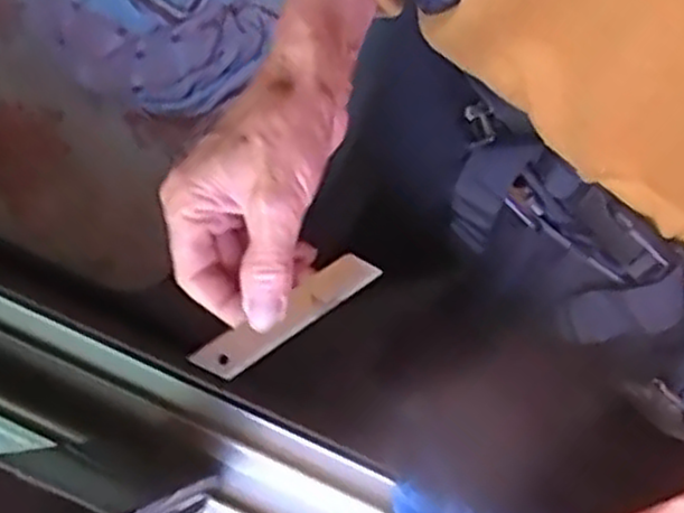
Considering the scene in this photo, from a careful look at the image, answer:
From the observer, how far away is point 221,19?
1.046 meters

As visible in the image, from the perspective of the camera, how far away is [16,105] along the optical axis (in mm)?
1099

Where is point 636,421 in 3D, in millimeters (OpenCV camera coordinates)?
(471, 264, 1339)

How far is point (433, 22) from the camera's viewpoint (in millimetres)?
422

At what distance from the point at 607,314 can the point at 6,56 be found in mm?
904

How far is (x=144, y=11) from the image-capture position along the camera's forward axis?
3.435 ft

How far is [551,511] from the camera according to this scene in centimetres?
131.7

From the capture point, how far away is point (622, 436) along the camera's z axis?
4.381 feet

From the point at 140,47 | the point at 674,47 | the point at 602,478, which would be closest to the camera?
the point at 674,47

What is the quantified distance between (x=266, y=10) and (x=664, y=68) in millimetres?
855

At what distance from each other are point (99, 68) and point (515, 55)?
2.640 ft

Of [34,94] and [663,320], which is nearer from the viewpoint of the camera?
[663,320]

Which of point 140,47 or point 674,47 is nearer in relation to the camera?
point 674,47

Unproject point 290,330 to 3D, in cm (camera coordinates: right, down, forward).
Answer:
(-2.4, 3.5, 40.0)

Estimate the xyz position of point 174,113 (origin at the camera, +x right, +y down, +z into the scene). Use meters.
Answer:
(-0.209, -0.178, 1.052)

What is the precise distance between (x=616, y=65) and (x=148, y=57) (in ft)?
2.719

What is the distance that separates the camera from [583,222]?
0.472 m

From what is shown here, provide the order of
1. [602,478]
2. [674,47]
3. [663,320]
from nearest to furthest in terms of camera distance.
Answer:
[674,47], [663,320], [602,478]

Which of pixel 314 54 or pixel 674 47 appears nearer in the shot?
pixel 674 47

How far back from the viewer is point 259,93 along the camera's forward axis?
15.35 inches

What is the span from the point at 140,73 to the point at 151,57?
25 mm

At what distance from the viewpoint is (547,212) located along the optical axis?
479mm

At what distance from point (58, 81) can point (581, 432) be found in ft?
3.098
